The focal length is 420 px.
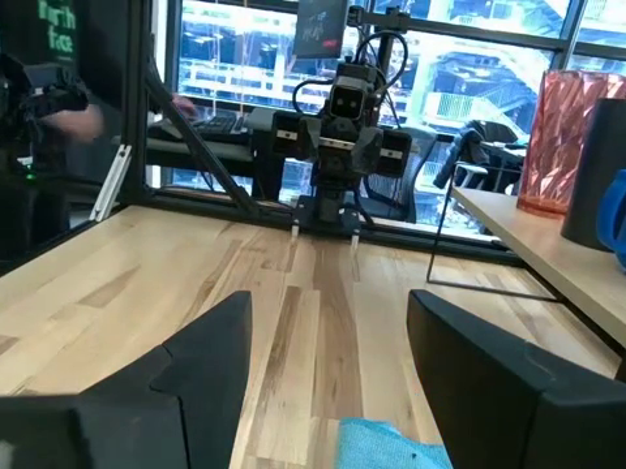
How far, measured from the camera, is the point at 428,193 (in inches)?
134.76

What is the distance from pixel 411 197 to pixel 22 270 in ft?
8.765

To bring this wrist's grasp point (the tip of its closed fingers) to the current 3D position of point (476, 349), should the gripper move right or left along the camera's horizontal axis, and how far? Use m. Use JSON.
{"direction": "right", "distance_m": 0.023}

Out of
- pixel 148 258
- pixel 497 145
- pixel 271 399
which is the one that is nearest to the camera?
pixel 271 399

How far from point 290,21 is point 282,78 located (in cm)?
43.5

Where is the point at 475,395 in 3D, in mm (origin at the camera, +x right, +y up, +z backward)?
(28, -28, -75)

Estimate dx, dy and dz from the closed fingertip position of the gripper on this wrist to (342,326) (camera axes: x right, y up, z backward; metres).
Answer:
(0.027, -0.086, -0.374)

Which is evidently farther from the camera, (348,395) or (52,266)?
(52,266)

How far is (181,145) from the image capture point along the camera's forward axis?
1052 millimetres

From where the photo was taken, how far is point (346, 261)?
672 mm

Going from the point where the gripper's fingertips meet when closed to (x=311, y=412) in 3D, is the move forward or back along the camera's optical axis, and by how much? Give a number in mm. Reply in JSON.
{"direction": "forward", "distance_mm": 235}

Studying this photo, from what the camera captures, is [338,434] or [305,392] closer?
[338,434]

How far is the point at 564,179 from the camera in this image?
0.506 meters

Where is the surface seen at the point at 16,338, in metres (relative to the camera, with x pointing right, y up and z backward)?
(-0.268, -0.094, -0.366)

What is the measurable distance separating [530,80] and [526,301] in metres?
3.340

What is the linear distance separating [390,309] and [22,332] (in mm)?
402

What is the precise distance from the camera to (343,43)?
1068mm

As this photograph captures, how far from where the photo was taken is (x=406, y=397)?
0.383m

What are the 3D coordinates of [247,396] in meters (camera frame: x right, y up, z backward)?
(-0.055, -0.135, -0.349)

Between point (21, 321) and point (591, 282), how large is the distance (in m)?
0.488

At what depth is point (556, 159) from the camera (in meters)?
0.509

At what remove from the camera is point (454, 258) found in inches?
30.20

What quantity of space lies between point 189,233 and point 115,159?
19.3cm

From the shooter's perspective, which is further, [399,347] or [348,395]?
[399,347]

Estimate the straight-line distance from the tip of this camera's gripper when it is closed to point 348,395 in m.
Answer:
0.292

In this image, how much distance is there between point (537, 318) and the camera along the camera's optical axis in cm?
58.8

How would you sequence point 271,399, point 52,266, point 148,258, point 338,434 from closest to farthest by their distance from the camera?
1. point 338,434
2. point 271,399
3. point 52,266
4. point 148,258
